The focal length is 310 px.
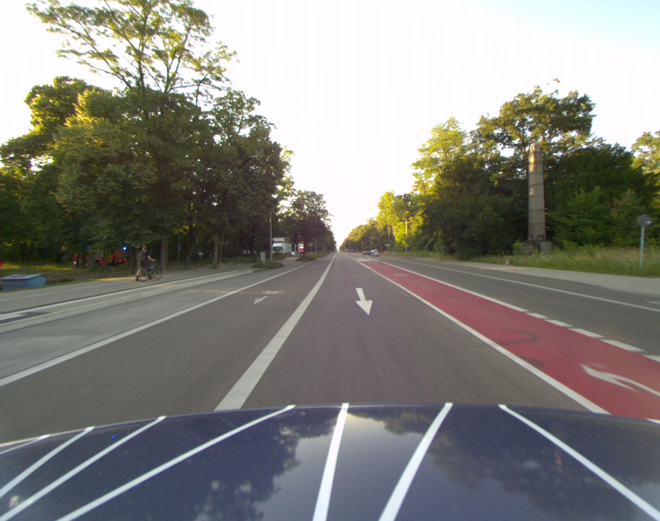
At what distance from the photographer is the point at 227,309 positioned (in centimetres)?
934

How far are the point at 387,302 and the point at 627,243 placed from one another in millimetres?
26729

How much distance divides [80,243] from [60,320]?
28710mm

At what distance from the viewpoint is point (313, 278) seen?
18.2m

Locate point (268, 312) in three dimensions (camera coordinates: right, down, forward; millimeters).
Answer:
(-1667, 1436, 8693)

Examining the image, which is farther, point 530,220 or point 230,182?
point 530,220

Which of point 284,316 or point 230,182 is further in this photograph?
point 230,182

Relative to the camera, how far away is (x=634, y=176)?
1019 inches

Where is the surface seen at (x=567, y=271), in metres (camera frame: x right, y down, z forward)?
(15.08, 0.68, 18.54)

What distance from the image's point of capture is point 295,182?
2187 inches

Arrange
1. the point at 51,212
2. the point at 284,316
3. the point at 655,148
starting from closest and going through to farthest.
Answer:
the point at 284,316
the point at 51,212
the point at 655,148

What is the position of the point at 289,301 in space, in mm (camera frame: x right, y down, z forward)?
(-1339, 1360, 10436)

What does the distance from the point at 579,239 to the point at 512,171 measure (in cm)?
1044

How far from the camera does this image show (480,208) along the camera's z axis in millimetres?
29765

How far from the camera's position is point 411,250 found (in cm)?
7082

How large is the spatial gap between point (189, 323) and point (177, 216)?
17712 mm

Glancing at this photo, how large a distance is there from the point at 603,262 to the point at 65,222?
42.3 m

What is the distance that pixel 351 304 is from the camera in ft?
30.1

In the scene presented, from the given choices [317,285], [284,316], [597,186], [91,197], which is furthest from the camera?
[597,186]

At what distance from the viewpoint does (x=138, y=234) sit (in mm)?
21818

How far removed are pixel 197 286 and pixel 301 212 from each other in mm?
31063

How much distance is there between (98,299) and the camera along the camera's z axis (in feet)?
37.1

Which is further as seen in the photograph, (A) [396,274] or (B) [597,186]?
(B) [597,186]
